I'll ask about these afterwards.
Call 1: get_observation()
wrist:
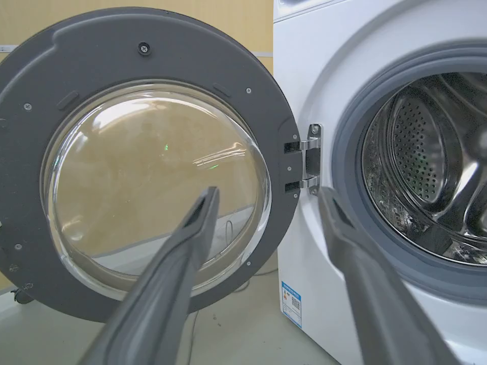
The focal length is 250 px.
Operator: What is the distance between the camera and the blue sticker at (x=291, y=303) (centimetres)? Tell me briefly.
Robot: Close to 62.7 cm.
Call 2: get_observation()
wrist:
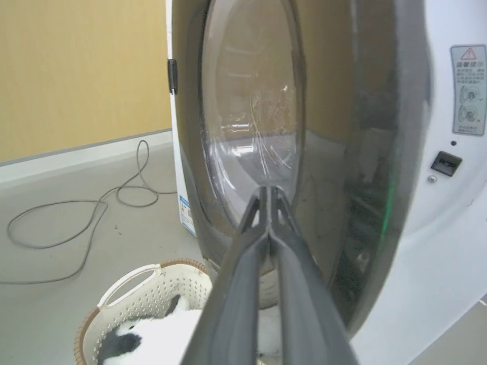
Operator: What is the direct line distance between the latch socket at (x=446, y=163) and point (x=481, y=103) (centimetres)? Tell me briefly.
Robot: Approximately 6.3 cm.
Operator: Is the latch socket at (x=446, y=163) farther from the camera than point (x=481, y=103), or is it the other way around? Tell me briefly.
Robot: Looks like the latch socket at (x=446, y=163).
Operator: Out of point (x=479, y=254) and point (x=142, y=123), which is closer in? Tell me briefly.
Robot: Point (x=479, y=254) is in front.
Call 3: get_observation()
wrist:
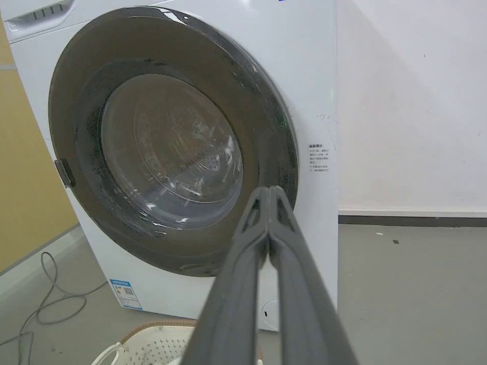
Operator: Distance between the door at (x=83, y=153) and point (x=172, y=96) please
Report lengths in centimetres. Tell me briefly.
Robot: roughly 22.1 cm
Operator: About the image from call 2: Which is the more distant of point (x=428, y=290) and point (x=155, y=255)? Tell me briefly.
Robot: It's point (x=155, y=255).
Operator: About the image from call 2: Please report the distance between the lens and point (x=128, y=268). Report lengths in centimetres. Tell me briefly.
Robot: Somewhere near 66.7 cm.
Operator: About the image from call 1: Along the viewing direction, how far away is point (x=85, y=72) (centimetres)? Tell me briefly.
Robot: 29.6 cm or so.
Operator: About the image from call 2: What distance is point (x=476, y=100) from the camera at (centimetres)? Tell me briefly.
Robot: Roughly 20.2 cm from the viewpoint.
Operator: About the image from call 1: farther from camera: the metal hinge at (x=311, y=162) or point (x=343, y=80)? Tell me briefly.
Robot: The metal hinge at (x=311, y=162) is the farther one.
